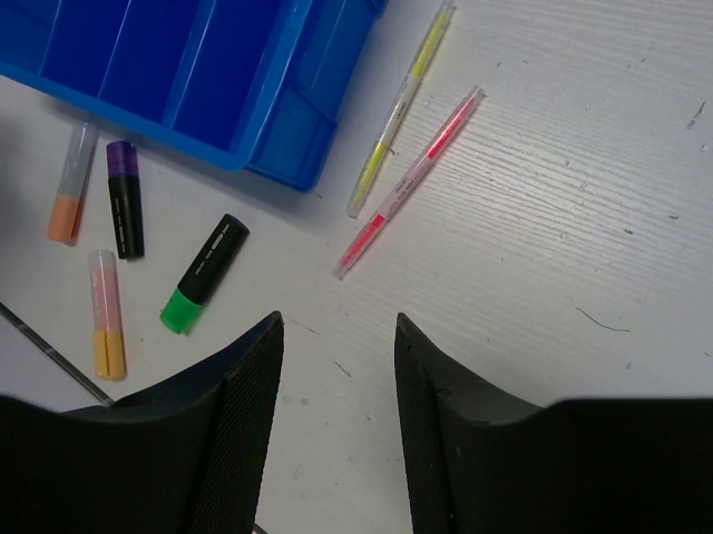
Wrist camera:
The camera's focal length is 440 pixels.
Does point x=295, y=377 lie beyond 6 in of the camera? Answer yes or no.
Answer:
yes
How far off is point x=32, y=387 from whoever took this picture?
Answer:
approx. 17.5 in
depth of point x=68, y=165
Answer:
approx. 16.4 in
